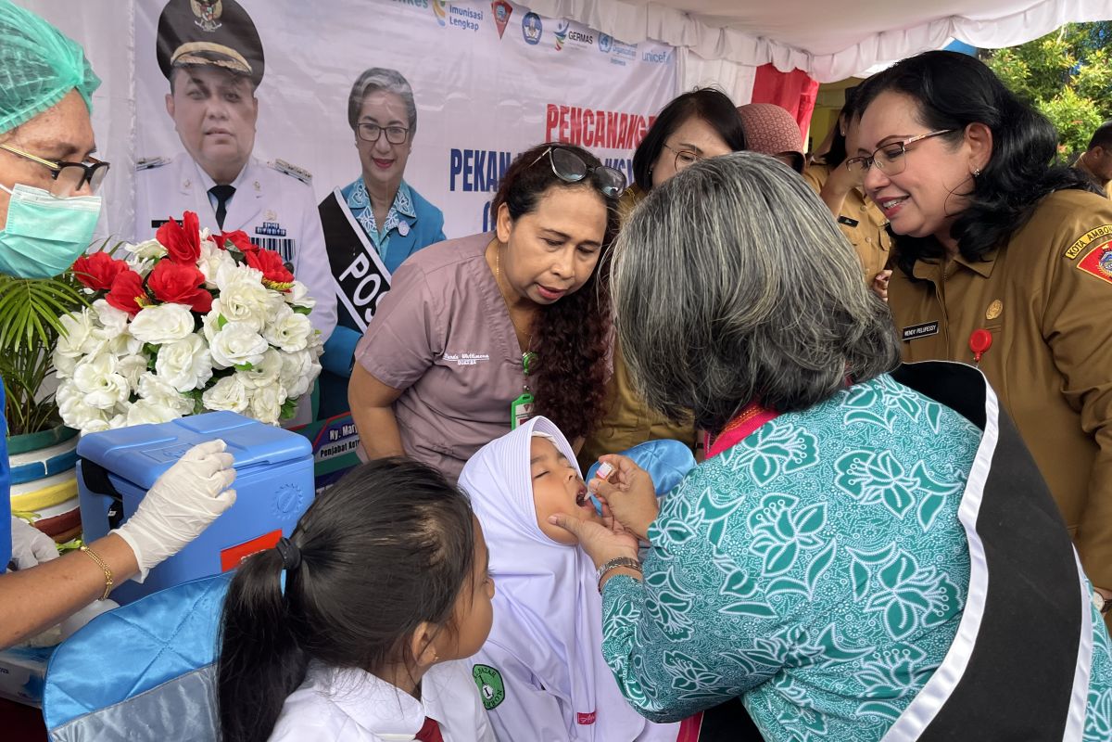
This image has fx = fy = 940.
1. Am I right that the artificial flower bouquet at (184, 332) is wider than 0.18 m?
yes
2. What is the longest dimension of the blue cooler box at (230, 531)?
0.34 m
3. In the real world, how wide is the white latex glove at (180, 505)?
0.09 m
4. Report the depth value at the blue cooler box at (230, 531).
1.37 m
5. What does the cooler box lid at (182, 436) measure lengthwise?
0.33 m
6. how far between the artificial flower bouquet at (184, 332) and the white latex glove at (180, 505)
0.40 m
